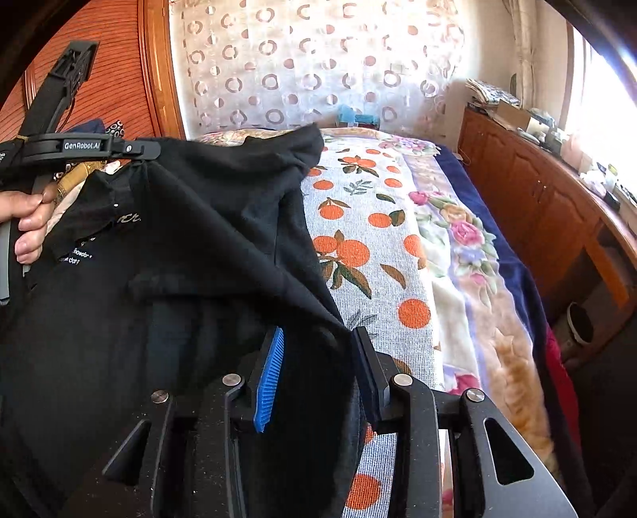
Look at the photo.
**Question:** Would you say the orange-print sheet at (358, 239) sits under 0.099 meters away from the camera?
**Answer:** no

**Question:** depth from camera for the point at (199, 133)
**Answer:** about 183.5 centimeters

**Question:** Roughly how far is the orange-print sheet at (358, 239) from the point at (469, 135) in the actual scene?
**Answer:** about 192.0 centimeters

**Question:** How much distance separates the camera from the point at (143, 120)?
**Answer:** about 85.9 centimeters

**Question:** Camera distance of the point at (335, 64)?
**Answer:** about 136.7 centimeters

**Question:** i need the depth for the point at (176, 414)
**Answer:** about 6.2 centimeters

